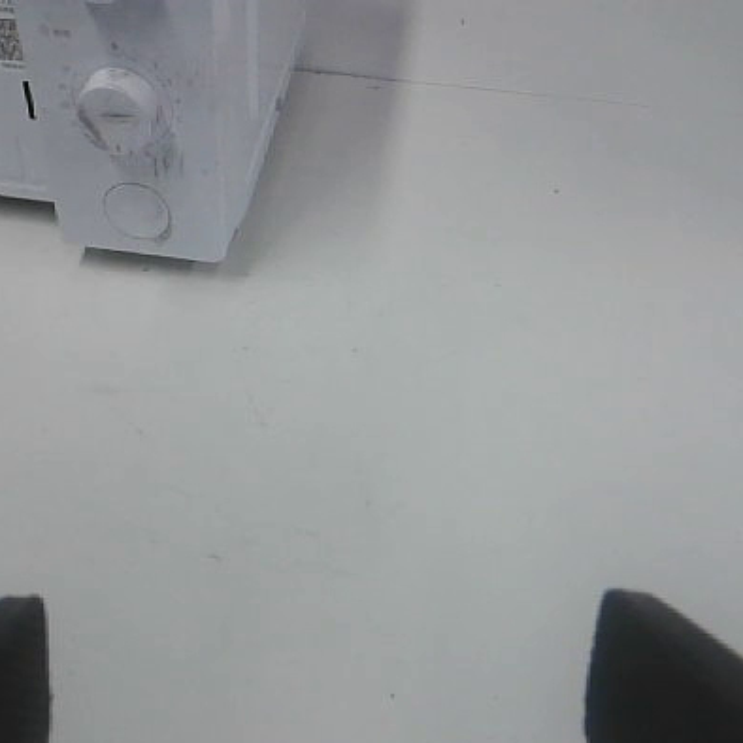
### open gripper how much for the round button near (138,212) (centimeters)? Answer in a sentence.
The estimated width of the round button near (138,212) is 3.5 cm.

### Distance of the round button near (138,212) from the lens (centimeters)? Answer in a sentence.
The distance from the camera to the round button near (138,212) is 50.1 cm.

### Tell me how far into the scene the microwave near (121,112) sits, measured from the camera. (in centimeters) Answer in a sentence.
The microwave near (121,112) lies at roughly 43.9 cm from the camera.

